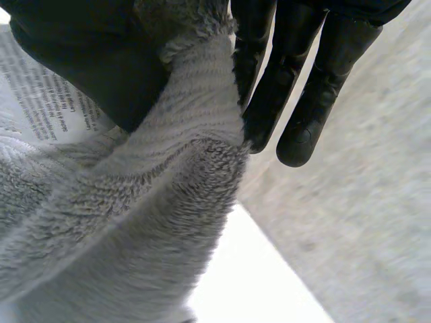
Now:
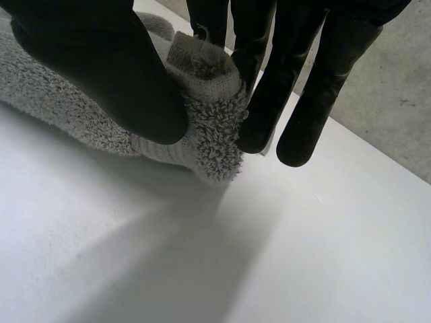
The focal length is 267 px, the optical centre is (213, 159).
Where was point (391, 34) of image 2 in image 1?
[387, 250]
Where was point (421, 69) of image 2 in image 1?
[415, 295]
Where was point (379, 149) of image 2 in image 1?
out of view
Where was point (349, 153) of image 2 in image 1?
out of view
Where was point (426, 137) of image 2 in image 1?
out of view
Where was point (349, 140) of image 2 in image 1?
out of view
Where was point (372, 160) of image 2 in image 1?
out of view
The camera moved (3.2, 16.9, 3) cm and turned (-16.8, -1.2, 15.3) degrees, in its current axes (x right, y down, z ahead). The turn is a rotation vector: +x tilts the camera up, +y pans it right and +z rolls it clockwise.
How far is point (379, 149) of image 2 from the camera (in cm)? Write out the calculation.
Same point in image 1: out of view, so can't triangulate
Estimated depth: about 59.0 cm
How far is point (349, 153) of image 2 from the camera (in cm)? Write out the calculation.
Same point in image 1: out of view, so can't triangulate
Estimated depth: about 48.2 cm
